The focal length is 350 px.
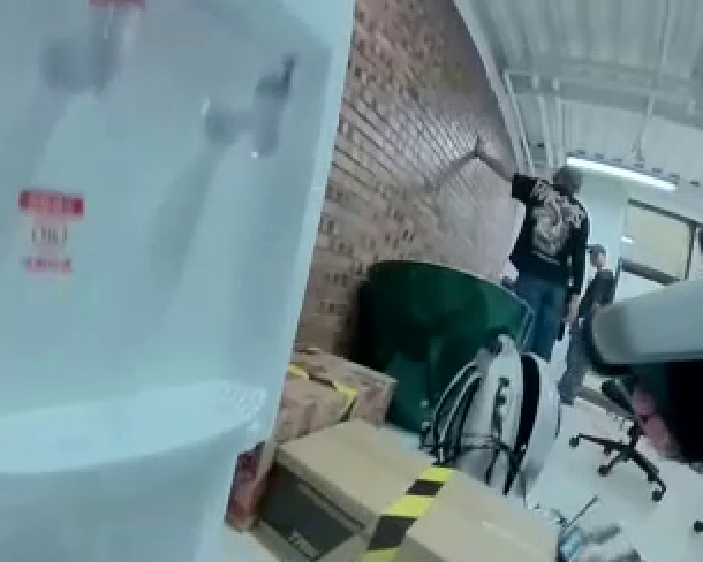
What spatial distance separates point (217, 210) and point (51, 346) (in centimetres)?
13.2

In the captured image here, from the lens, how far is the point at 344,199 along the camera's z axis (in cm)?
136.7

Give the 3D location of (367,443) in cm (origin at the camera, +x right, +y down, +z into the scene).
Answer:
(5.1, 34.1, 71.8)

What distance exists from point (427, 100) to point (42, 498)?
2.10m

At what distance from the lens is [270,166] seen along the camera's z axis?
23.5 cm

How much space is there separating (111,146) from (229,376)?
0.576ft

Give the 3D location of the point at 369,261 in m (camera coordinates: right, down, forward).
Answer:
(0.080, -0.085, 1.622)

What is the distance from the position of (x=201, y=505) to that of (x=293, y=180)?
29.7 centimetres

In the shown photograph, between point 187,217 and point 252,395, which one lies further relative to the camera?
point 252,395

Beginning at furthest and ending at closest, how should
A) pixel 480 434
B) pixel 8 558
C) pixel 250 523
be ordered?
pixel 480 434
pixel 250 523
pixel 8 558

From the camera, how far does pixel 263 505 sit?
23.00 inches

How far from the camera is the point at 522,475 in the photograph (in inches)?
34.53

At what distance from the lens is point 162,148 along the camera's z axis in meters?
0.17

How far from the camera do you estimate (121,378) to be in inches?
6.59

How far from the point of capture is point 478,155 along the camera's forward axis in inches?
108.37

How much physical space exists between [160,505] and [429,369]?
129.7 cm

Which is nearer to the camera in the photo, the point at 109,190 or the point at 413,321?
the point at 109,190

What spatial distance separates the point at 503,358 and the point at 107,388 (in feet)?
3.25

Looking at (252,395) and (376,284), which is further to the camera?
(376,284)

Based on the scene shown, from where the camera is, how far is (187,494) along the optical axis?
23.1 centimetres

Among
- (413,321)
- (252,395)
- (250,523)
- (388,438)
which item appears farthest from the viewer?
(413,321)

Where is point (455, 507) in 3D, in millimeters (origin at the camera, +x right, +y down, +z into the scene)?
(212, 381, 561)

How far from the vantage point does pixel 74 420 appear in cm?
13.2
